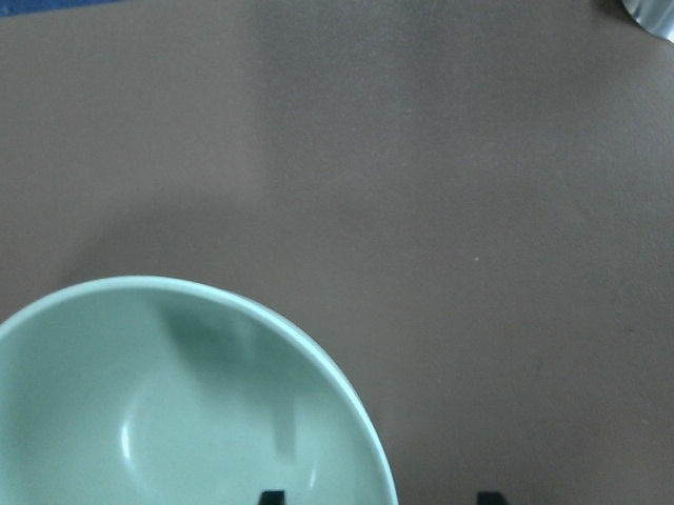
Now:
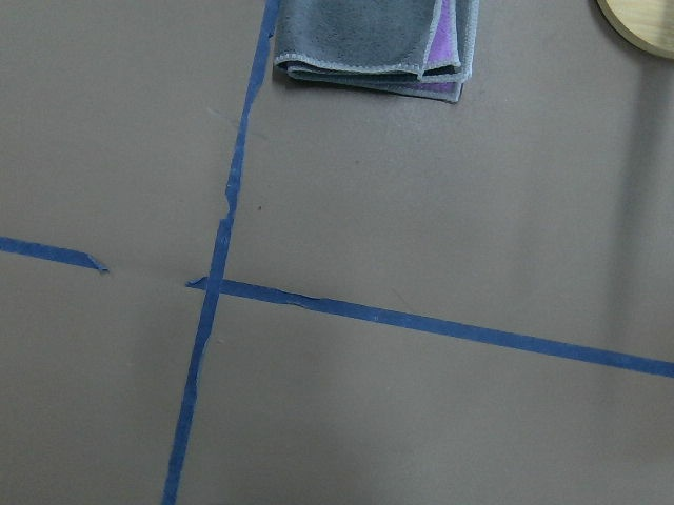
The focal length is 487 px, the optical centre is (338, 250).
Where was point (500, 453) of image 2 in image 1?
[259, 175]
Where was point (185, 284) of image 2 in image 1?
out of view
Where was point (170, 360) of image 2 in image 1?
out of view
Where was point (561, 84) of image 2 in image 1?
out of view
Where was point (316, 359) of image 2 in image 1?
out of view
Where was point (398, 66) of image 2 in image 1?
out of view
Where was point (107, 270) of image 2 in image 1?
out of view
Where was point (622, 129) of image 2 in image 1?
out of view
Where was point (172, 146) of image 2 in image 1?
out of view
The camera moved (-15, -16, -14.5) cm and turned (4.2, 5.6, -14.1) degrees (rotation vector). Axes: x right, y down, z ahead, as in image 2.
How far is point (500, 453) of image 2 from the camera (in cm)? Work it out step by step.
Same point in image 1: (259, 175)
Lens distortion: small
Without the rotation = (259, 175) rotated by (-4.2, -5.6, 14.1) degrees = (227, 187)
Disparity in x = 227 - 500 = -273 px
Pixels from centre = 227 - 338 = -111 px
Depth = (focal length * move right - pixels from centre * move ahead) / disparity = (487 * (-15) - (-111) * (-14.5)) / (-273) = (-7305 - 1609.5) / (-273) = -8914.5 / (-273) = 32.7 cm
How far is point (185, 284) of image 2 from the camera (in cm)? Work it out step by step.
Same point in image 1: out of view, so can't triangulate
Depth: about 33.5 cm
